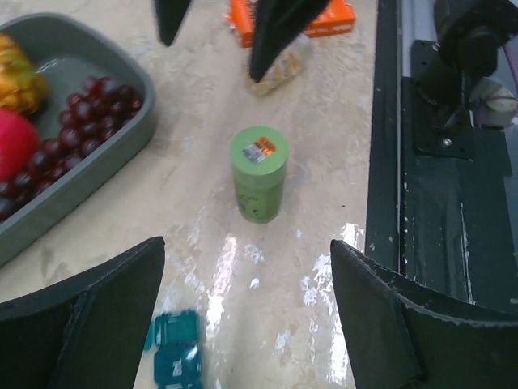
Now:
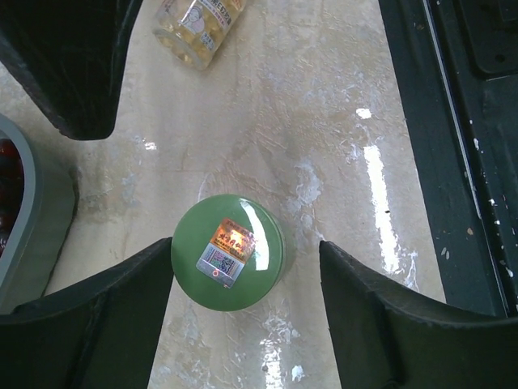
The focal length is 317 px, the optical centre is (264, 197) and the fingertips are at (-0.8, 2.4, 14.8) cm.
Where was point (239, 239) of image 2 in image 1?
[267, 146]
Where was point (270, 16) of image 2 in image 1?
[309, 84]
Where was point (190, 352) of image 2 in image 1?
[187, 249]
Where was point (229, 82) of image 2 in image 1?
[272, 108]
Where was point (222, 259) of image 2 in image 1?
[256, 152]
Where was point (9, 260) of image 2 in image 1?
[110, 144]
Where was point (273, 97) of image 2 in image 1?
[296, 124]
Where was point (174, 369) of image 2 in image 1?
[172, 257]
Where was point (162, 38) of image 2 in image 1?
[244, 70]
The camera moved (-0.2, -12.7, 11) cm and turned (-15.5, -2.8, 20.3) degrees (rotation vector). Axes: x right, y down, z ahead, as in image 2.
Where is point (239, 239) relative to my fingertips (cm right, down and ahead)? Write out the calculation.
Match in image 1: (267, 146)
Lens distortion: small
With the camera's turn undone = (267, 146) rotated by (15.5, 2.8, -20.3) degrees = (248, 53)
Parallax in y = 53 − 239 = -186 px
Pixels from centre = 53 − 197 = -144 px
Depth = (focal length × move down − pixels from centre × move ahead) ÷ parallax = (317 × (-12.7) − (-144) × 11) ÷ (-186) = (-4025.9 − (-1584)) ÷ (-186) = -2441.9 ÷ (-186) = 13.1 cm
Right of the camera = (x − centre x) × depth ÷ focal length = (239 − 264) × 13.1 ÷ 317 = -1.0 cm
Down from the camera = (y − centre y) × depth ÷ focal length = (239 − 197) × 13.1 ÷ 317 = 1.7 cm
From the fingertips = (right, down, depth) − fingertips = (-1.0, 1.7, 13.1) − (-0.8, 2.4, 14.8) = (-0.2, -0.7, -1.7) cm
Between the fingers? maybe
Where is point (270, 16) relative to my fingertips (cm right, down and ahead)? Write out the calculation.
Match in image 1: (309, 84)
Lens distortion: small
With the camera's turn undone = (309, 84) rotated by (15.5, 2.8, -20.3) degrees = (267, -39)
Parallax in y = -39 − 16 = -55 px
Pixels from centre = -39 − 197 = -236 px
Depth = (focal length × move down − pixels from centre × move ahead) ÷ parallax = (317 × (-12.7) − (-236) × 11) ÷ (-55) = (-4025.9 − (-2596)) ÷ (-55) = -1429.9 ÷ (-55) = 26.0 cm
Right of the camera ≈ 0.5 cm
Down from the camera ≈ -15.0 cm
From the fingertips = (right, down, depth) − fingertips = (0.5, -15.0, 26.0) − (-0.8, 2.4, 14.8) = (1.3, -17.4, 11.2) cm
Between the fingers? no
